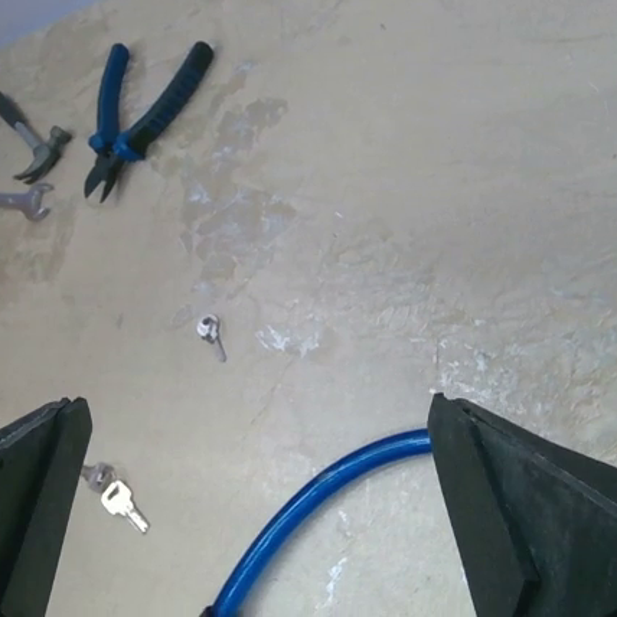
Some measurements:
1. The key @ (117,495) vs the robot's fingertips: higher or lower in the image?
lower
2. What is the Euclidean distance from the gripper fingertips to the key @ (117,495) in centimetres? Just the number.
30.5
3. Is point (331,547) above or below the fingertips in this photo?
below
